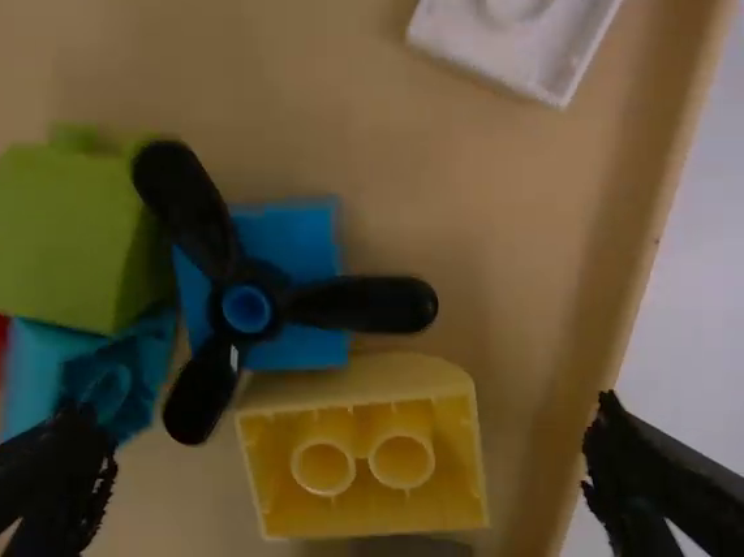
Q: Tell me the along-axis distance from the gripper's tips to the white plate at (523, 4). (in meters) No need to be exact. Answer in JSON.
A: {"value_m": 0.03}
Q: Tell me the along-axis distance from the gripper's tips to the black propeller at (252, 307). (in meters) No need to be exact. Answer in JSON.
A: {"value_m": 0.01}
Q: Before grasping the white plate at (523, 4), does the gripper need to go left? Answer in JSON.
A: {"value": false}
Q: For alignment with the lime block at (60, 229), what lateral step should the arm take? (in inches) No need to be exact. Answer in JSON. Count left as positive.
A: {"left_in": 2}
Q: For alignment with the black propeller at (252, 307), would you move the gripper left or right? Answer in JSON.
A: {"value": "left"}
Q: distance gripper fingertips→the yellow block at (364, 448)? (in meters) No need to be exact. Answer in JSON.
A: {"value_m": 0.01}
